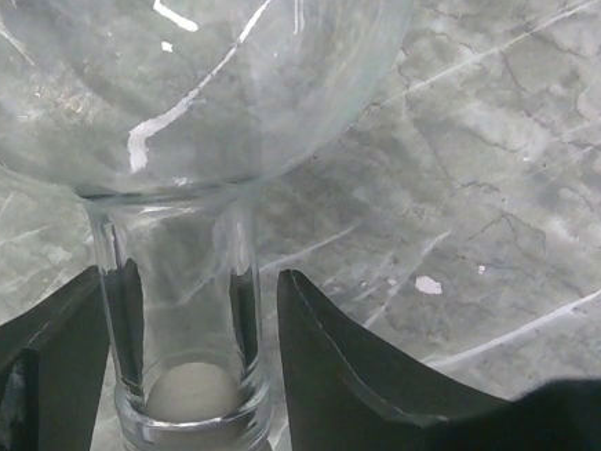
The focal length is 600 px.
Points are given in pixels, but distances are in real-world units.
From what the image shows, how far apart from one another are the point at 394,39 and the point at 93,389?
111mm

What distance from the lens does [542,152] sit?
170 mm

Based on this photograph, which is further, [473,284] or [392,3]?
[473,284]

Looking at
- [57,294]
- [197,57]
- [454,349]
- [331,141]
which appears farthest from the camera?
[454,349]

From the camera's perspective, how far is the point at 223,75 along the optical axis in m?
0.143

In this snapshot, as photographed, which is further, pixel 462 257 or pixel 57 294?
pixel 462 257

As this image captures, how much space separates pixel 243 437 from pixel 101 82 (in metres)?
0.090

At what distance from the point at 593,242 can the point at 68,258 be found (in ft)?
0.487

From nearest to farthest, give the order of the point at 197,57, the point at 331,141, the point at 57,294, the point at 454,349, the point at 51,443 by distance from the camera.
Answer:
the point at 51,443, the point at 57,294, the point at 197,57, the point at 331,141, the point at 454,349

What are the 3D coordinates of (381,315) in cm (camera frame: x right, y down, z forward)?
(2.3, 2.6, 18.0)

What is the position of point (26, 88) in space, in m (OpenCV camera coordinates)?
(-0.067, -0.033, 0.137)

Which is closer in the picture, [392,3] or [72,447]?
[72,447]

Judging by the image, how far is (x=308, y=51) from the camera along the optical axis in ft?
0.481

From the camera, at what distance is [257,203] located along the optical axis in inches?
6.47

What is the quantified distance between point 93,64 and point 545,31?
11.4 cm

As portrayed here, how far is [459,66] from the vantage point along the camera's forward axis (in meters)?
0.161

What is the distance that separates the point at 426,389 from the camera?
0.079 meters

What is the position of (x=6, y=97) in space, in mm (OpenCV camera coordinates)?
(-72, -31, 137)

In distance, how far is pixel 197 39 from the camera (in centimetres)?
14.0

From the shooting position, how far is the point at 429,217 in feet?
0.566

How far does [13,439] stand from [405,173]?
12.1cm

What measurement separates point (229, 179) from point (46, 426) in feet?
0.249

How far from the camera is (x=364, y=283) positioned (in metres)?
0.177
